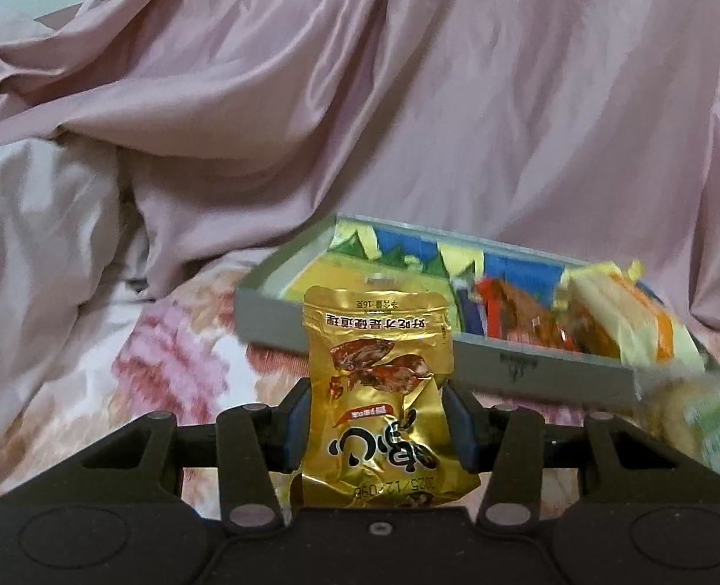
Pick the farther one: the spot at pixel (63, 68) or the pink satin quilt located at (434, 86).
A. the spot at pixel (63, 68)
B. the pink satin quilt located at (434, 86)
B

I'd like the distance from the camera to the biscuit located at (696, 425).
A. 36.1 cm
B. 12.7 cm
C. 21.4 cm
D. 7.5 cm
B

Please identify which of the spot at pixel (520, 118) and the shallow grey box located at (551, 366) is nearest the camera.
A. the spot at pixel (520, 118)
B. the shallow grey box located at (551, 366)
B

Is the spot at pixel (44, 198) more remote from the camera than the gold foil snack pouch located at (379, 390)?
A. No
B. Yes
B

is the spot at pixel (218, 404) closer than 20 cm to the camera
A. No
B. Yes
A

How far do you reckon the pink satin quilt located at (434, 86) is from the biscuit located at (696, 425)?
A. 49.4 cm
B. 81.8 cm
A

